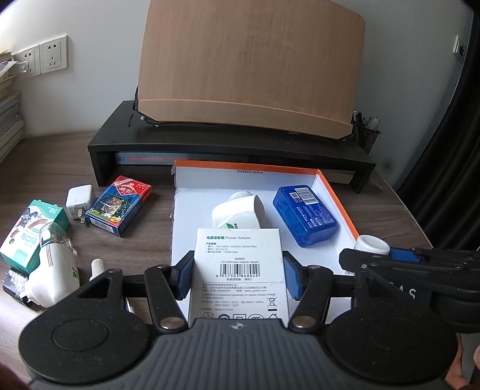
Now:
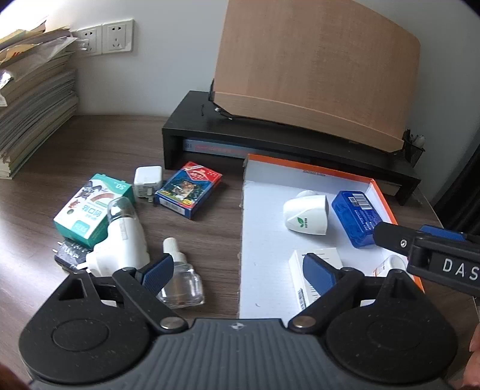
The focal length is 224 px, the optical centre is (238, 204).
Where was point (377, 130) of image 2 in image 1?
[320, 117]
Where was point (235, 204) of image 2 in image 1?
[165, 216]
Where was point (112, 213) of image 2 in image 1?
[44, 239]
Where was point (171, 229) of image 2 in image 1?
[102, 248]
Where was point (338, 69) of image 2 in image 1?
[270, 58]
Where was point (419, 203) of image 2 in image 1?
[379, 188]
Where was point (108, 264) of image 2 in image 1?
[40, 291]
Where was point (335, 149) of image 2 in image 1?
[271, 143]
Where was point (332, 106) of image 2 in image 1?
[266, 98]
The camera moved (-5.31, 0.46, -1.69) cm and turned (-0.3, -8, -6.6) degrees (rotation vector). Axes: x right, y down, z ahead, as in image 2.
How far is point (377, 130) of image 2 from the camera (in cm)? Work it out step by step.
Match in image 1: (320, 117)
Lens distortion: too large to triangulate
Estimated depth: about 35.2 cm
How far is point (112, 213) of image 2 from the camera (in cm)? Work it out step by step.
Match in image 1: (44, 239)
Lens distortion: too large to triangulate
Estimated depth: about 22.0 cm
